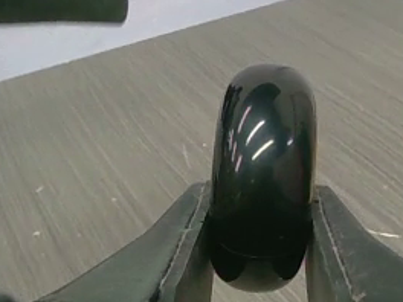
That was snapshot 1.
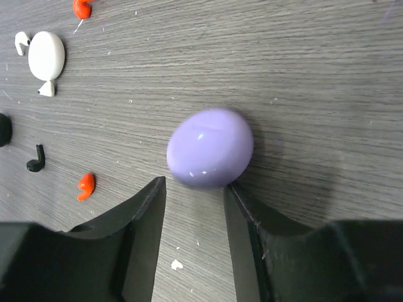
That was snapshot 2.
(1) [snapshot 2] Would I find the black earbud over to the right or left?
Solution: Left
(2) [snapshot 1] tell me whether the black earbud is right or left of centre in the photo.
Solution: Right
